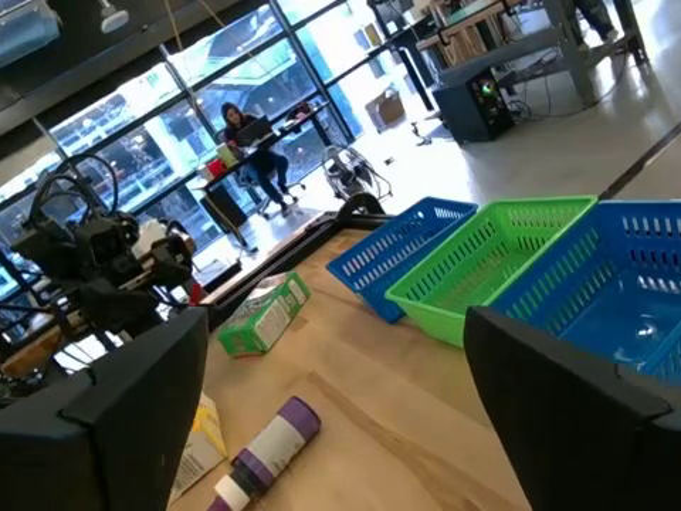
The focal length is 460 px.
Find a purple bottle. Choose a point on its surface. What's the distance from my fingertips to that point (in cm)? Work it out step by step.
Where the fingertips would meet: at (349, 333), depth ~ 10.9 cm
Purple bottle: at (264, 459), depth ~ 35.7 cm
Ahead = object depth - fingertip depth = 35.7 - 10.9 = 24.8 cm
Right of the fingertips ~ -4.2 cm
Down from the fingertips ~ 14.0 cm
Total distance = sqrt(ahead**2 + right**2 + down**2) = sqrt(24.8**2 + (-4.2)**2 + 14.0**2) = 28.8 cm
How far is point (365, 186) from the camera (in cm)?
349.7
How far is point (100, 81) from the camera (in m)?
3.798
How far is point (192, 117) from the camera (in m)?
4.045
